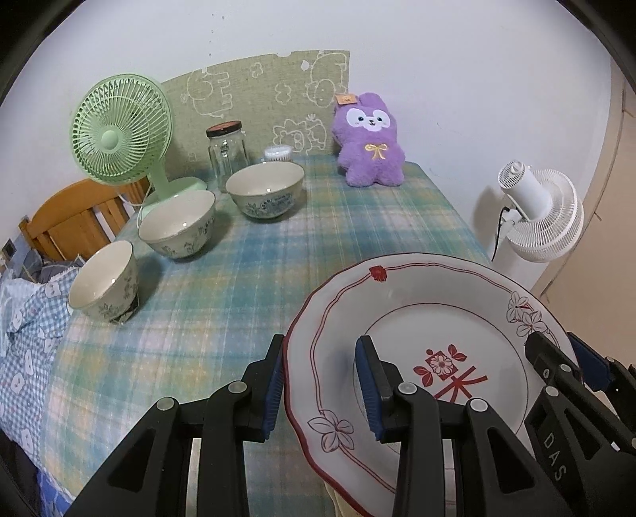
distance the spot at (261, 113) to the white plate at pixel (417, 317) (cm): 53.8
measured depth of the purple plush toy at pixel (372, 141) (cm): 40.3
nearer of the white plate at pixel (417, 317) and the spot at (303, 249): white plate at pixel (417, 317)
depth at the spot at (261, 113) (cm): 45.3
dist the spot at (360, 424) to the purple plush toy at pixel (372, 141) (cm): 45.1
